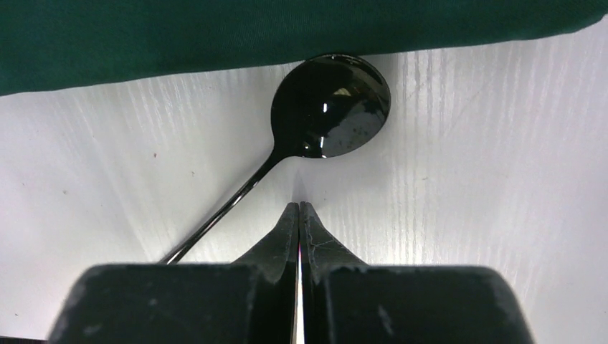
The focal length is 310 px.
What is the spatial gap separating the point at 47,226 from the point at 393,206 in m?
0.210

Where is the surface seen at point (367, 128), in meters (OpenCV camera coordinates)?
(0.025, -0.017, 0.120)

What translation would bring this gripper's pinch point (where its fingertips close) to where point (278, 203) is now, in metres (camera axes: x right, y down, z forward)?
(-0.010, -0.002, 0.006)

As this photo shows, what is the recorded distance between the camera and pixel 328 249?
0.288 feet

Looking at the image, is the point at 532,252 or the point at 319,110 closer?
the point at 319,110

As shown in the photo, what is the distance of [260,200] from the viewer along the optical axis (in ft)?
0.511

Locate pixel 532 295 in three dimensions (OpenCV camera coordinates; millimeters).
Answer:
(117, 62, 156)

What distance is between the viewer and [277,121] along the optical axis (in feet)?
0.414

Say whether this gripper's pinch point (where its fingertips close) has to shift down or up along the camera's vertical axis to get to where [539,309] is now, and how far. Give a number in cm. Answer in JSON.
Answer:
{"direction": "down", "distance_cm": 5.4}

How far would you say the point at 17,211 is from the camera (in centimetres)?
19.2

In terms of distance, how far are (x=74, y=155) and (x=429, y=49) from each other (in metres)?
0.176

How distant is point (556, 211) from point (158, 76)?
18.1 cm

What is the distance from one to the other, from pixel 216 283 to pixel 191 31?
4.08 inches

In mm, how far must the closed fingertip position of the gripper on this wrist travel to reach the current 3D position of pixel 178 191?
65

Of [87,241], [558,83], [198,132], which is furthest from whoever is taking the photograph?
[87,241]

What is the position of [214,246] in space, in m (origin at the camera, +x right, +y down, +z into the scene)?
(-0.050, 0.042, 0.177)

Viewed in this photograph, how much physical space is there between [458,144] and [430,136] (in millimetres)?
12

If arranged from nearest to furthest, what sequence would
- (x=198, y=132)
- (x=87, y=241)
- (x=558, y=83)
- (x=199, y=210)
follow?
(x=558, y=83)
(x=198, y=132)
(x=199, y=210)
(x=87, y=241)

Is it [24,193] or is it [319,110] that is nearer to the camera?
[319,110]

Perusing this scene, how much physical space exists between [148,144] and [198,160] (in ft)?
0.087

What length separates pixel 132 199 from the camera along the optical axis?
0.171m

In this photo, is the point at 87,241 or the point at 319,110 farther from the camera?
the point at 87,241

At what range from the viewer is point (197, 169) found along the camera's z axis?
153 mm

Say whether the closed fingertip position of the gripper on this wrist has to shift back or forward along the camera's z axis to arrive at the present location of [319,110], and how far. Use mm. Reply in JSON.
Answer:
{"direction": "back", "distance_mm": 32}

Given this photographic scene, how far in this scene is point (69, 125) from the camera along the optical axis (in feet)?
0.503

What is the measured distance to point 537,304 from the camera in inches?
6.24

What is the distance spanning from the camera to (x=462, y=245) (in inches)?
5.85
